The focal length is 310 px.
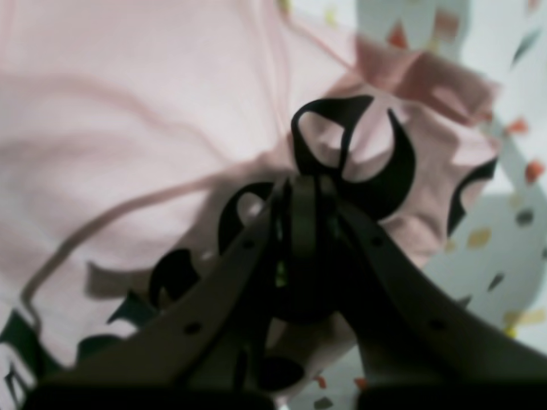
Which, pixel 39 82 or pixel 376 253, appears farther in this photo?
pixel 39 82

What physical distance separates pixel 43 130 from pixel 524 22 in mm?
185

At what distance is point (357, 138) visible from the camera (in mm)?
119

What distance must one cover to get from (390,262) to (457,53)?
9.0cm

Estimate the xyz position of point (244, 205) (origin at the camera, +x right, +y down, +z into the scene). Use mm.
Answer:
(-11, 0, 133)

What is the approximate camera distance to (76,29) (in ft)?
0.402

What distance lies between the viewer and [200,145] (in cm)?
13.0

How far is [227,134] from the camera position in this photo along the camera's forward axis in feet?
0.417

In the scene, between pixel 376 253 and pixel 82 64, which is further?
pixel 82 64

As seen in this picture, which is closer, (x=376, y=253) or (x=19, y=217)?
(x=376, y=253)

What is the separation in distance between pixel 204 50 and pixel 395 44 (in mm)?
71

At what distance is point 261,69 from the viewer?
0.394 ft

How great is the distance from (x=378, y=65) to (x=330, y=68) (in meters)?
0.018

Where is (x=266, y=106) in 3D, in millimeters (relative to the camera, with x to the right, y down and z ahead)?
(-2, -38, 123)

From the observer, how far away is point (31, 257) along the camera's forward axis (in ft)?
0.485

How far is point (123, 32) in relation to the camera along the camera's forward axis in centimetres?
12.2

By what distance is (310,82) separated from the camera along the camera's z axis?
0.118m

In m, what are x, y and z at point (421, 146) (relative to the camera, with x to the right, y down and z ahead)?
(0.057, -0.023, 0.115)

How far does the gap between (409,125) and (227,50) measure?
0.245 ft

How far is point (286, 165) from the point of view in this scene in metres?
0.127

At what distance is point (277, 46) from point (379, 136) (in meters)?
0.051
